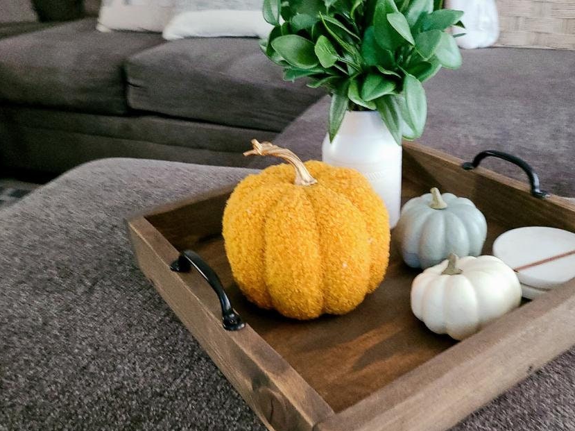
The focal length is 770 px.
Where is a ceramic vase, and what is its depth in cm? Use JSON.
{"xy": [368, 156], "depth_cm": 77.7}
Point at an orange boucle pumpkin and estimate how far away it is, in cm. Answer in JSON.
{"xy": [305, 237], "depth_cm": 64.6}
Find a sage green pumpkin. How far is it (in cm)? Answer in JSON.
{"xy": [438, 228], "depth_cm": 73.9}
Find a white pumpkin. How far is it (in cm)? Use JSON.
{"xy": [464, 294], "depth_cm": 64.8}
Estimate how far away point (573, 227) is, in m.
0.775
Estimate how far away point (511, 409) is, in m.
0.628
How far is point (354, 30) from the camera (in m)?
0.716
